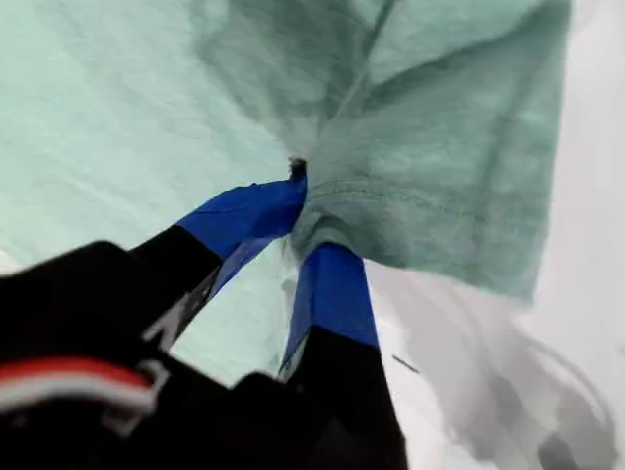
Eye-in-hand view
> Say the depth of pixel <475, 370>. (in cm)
27.9
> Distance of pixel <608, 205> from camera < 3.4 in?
no
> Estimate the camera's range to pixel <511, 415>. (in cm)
28.6
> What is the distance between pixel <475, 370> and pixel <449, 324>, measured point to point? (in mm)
35
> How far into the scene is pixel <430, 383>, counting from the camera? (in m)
0.293
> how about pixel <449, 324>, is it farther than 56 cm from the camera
no
